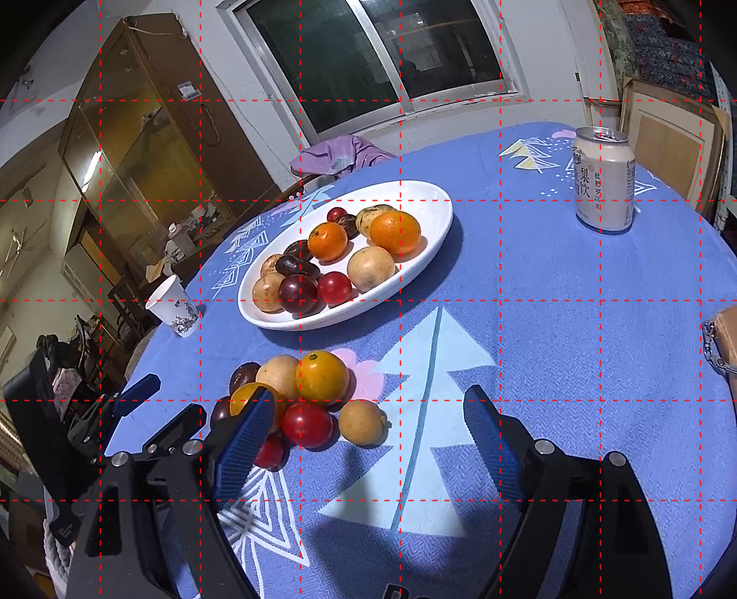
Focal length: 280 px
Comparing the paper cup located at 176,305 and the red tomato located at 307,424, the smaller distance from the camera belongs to the red tomato.
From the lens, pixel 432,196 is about 0.295 metres away.
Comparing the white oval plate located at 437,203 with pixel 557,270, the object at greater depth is the white oval plate located at 437,203.
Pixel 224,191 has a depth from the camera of 1.076 metres.
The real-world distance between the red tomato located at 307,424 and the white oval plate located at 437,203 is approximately 0.248 metres.
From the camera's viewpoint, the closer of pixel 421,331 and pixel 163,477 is pixel 163,477.
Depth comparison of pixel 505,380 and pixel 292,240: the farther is pixel 292,240.
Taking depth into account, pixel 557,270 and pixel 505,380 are 0.108 metres apart.
